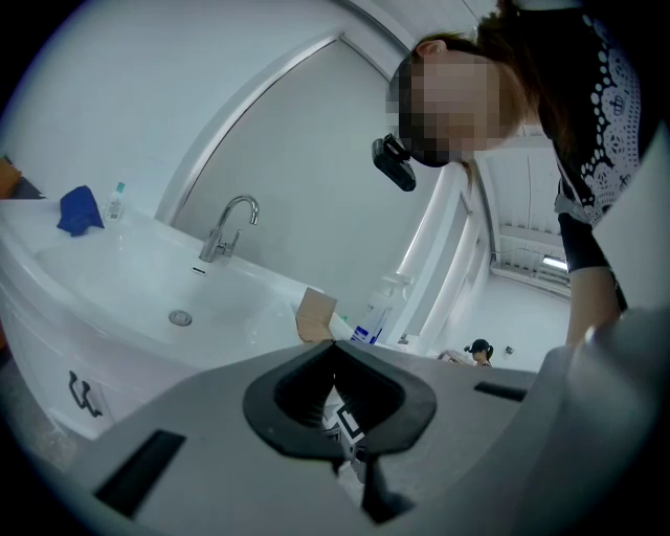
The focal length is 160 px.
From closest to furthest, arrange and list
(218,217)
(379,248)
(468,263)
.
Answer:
(218,217)
(379,248)
(468,263)

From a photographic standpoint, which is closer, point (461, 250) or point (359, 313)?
point (359, 313)

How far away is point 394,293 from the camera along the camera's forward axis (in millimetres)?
363

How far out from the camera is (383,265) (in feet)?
4.12

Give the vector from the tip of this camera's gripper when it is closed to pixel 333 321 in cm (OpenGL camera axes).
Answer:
(-0.8, -14.3, -43.2)

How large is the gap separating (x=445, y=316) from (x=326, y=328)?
6.722 ft

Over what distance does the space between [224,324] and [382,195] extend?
1167 millimetres

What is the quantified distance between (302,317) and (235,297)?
227 mm

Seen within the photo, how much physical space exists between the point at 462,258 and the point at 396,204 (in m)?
1.53

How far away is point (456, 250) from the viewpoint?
1925mm

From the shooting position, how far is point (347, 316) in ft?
3.96

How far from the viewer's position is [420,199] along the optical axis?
4.210 ft

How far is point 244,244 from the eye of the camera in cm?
71.5

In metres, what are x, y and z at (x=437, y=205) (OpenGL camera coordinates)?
(1.007, 0.594, -1.325)

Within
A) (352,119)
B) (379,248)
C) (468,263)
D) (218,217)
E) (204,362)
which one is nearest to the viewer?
(204,362)

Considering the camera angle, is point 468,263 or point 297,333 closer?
point 297,333

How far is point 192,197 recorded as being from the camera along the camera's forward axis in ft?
1.76

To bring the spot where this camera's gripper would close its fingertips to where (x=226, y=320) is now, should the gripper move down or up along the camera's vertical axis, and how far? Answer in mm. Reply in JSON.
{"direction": "down", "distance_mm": 114}

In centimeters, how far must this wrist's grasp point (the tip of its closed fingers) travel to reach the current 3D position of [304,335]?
30.8

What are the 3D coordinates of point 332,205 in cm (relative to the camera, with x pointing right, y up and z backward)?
(-0.6, 35.9, -89.5)

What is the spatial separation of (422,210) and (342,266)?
984 mm

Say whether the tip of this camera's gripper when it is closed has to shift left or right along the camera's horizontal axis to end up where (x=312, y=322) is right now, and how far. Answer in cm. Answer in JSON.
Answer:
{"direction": "left", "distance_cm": 7.4}

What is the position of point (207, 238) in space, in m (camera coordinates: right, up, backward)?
(-0.423, 0.096, -0.447)

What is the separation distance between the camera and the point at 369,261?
1.16 meters

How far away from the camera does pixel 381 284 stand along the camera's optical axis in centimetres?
39.5

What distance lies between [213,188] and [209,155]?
0.529 feet

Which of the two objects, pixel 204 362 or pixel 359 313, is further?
pixel 359 313
